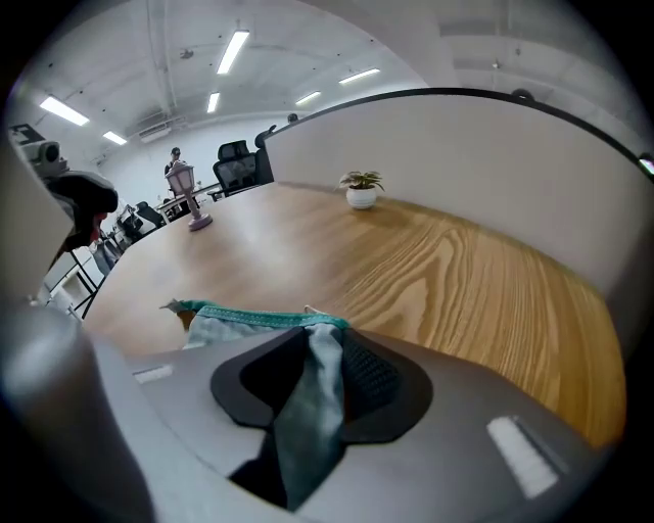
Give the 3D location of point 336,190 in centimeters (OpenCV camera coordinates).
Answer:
(3.6, -20.8, 47.0)

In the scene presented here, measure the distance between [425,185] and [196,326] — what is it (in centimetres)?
44.2

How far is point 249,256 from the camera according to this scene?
0.219 m

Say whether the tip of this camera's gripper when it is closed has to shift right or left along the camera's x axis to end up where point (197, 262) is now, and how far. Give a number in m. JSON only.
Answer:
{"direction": "left", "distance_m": 0.218}

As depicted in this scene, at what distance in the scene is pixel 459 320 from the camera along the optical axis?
105 mm

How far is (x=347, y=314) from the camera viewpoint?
130mm

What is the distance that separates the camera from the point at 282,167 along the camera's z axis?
68.6 centimetres

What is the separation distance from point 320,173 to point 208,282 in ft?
1.631

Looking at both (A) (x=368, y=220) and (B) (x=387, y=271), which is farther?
(A) (x=368, y=220)

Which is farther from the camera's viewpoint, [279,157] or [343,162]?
[279,157]

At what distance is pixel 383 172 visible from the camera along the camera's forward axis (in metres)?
0.348

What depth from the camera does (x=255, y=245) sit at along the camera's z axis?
9.58 inches

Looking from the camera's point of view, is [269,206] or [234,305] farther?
[269,206]

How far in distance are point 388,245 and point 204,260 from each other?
0.297 metres

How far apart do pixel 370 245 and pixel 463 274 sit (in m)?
0.123

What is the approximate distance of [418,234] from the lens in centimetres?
21.9

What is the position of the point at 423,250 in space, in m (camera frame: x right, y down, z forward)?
(0.132, -0.007, 0.187)

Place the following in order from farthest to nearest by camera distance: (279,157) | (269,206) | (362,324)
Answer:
(279,157) → (269,206) → (362,324)

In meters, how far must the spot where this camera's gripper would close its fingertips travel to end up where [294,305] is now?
0.043

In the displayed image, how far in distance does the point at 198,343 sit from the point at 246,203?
0.492m

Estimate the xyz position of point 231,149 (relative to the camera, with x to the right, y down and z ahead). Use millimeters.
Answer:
(-950, -1071, 1232)

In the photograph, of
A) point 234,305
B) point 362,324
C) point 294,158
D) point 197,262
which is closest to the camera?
point 362,324

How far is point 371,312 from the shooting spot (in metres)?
0.128

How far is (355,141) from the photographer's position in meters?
0.360

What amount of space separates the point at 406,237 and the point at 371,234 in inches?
2.09

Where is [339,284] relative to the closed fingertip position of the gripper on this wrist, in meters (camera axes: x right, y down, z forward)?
(0.022, -0.023, 0.053)
